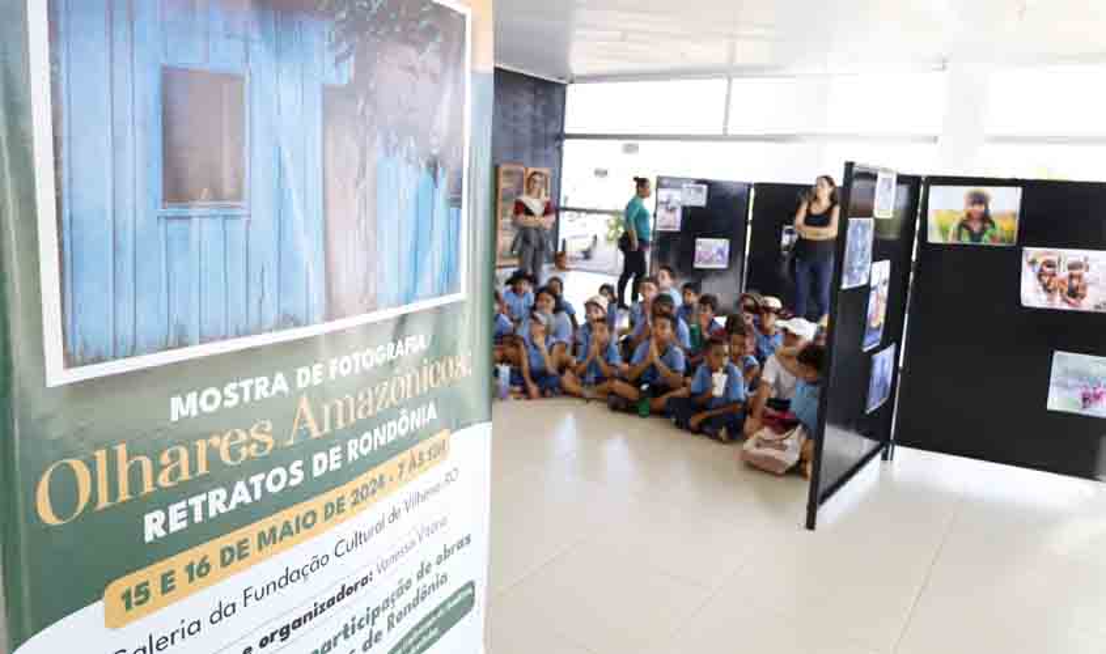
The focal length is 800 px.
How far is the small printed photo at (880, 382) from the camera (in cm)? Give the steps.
Edge pixels: (884, 347), (877, 409)
Real size ≈ 33.7 cm
Apparent size = √((884 − 877)² + (409 − 347)²) = 62 px
Depth = focal length × real size ÷ apparent size = 800 × 33.7 ÷ 62 = 434.8 cm
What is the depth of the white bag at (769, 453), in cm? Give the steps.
Edge pixels: (741, 450), (802, 450)
Real size ≈ 34.7 cm
Apparent size = 802 − 741 = 61 px
Depth = focal length × real size ÷ apparent size = 800 × 34.7 ÷ 61 = 455.1 cm
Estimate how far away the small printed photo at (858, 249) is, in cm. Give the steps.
Edge pixels: (861, 217), (854, 288)
Real size ≈ 32.5 cm
Apparent size = √((861 − 854)² + (288 − 217)²) = 71 px
Depth = focal length × real size ÷ apparent size = 800 × 32.5 ÷ 71 = 366.2 cm
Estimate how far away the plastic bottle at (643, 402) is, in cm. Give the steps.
Edge pixels: (646, 383), (643, 417)
Real size ≈ 23.7 cm
Apparent size = √((646 − 643)² + (417 − 383)²) = 34 px
Depth = focal length × real size ÷ apparent size = 800 × 23.7 ÷ 34 = 557.6 cm
